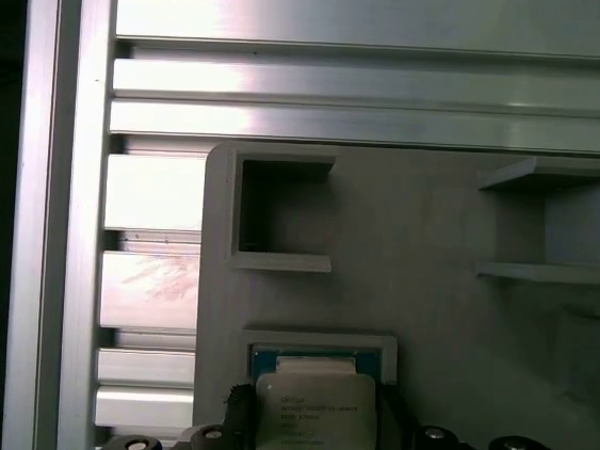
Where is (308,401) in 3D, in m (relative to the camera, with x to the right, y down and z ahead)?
(0.003, 0.061, 0.146)

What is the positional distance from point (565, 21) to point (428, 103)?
6.7 centimetres

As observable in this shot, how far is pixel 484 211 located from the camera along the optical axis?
0.169 metres

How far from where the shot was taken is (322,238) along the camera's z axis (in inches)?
6.60

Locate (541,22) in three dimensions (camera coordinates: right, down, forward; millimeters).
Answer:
(101, -84, 179)

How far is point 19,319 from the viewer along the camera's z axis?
0.168 m

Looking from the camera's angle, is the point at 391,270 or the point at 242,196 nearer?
the point at 242,196

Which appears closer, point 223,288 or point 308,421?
point 308,421

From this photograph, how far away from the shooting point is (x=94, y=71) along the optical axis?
0.174 metres

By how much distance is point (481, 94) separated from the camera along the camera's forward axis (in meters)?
0.178

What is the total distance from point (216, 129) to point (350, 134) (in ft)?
0.181

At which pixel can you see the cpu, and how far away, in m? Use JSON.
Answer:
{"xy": [313, 418], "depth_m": 0.145}

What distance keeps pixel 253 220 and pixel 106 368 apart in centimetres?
8.8

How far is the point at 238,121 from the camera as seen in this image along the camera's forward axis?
0.175 meters

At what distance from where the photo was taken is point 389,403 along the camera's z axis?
5.46 inches

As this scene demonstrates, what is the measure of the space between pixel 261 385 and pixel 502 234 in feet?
0.359

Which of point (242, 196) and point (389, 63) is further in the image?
point (389, 63)

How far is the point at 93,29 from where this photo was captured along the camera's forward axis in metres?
0.174
